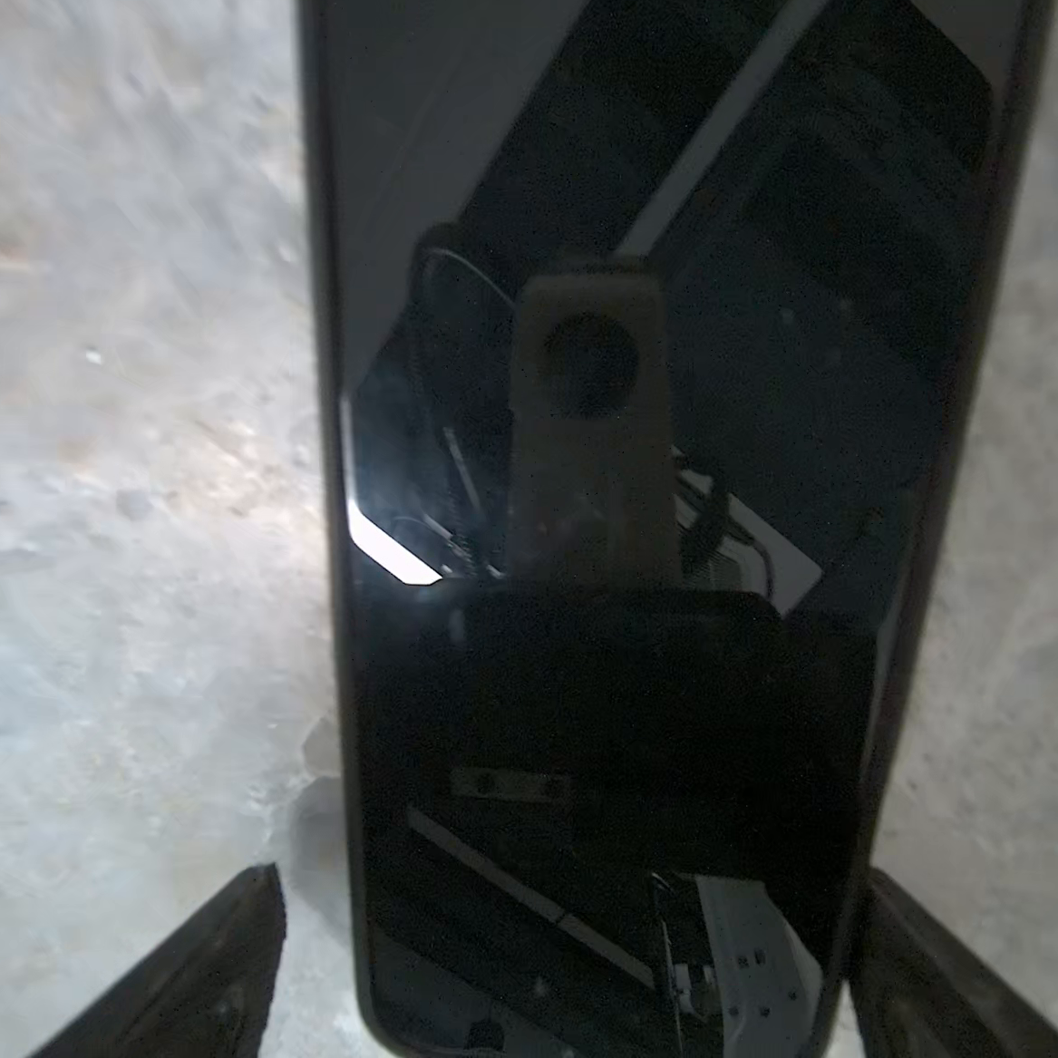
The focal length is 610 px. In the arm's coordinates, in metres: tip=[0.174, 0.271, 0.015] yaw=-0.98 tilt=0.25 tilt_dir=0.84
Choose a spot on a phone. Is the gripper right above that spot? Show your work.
Phone: at (661, 190)
Spot straight below the gripper: (542, 896)
Offset right in the image ≈ 0.015 m
Offset up in the image ≈ 0.095 m
Image right, in the arm's axes = (cos(yaw), sin(yaw)) = (cos(-0.98), sin(-0.98)) = (0.557, -0.830)
Image up, in the arm's axes = (-sin(yaw), cos(yaw)) = (0.830, 0.557)
Move = offset right * image right + offset up * image up = 0.015 * (0.557, -0.830) + 0.095 * (0.830, 0.557) = (0.087, 0.040) m
New position = tip + move = (0.174, 0.271) + (0.087, 0.040) = (0.261, 0.311) m
Length of the move = sqrt(0.087^2 + 0.040^2) = 0.096 m
Lined up (within 0.02 m)? 0.096 >= 0.02, so no
